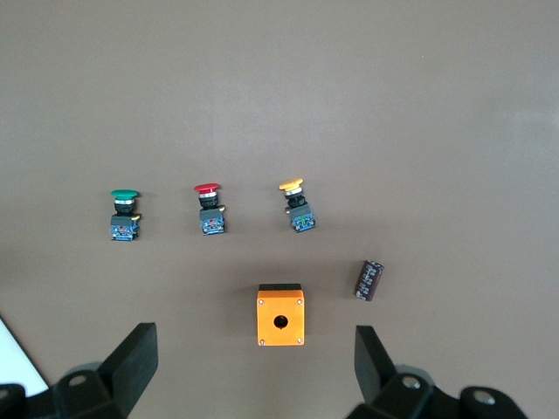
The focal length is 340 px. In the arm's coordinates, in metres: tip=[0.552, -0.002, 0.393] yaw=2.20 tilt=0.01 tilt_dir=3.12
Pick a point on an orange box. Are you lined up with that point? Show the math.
Orange box: at (280, 301)
Going straight down, the gripper lands at: (271, 221)
Offset right in the picture: about 0.014 m
Offset up in the picture: about -0.115 m
Picture right, in the arm's axes = (cos(yaw), sin(yaw)) = (cos(2.20), sin(2.20)) = (-0.589, 0.808)
Picture up, in the arm's axes = (-sin(yaw), cos(yaw)) = (-0.808, -0.589)
Move = offset right * picture right + offset up * picture up = 0.014 * (-0.589, 0.808) + (-0.115) * (-0.808, -0.589) = (0.085, 0.079) m
Goal = tip + move = (0.552, -0.002) + (0.085, 0.079) = (0.637, 0.077) m
Distance to move = sqrt(0.085^2 + 0.079^2) = 0.116 m
Lined up (within 0.02 m)? 0.116 >= 0.02, so no
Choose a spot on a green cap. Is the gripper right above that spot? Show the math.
Green cap: at (120, 194)
Going straight down, the gripper lands at: (271, 221)
Offset right in the picture: about -0.232 m
Offset up in the picture: about 0.050 m
Picture right, in the arm's axes = (cos(yaw), sin(yaw)) = (cos(2.20), sin(2.20)) = (-0.589, 0.808)
Picture up, in the arm's axes = (-sin(yaw), cos(yaw)) = (-0.808, -0.589)
Move = offset right * picture right + offset up * picture up = -0.232 * (-0.589, 0.808) + 0.050 * (-0.808, -0.589) = (0.096, -0.217) m
Goal = tip + move = (0.552, -0.002) + (0.096, -0.217) = (0.648, -0.219) m
Distance to move = sqrt(0.096^2 + (-0.217)^2) = 0.237 m
Lined up (within 0.02 m)? 0.237 >= 0.02, so no
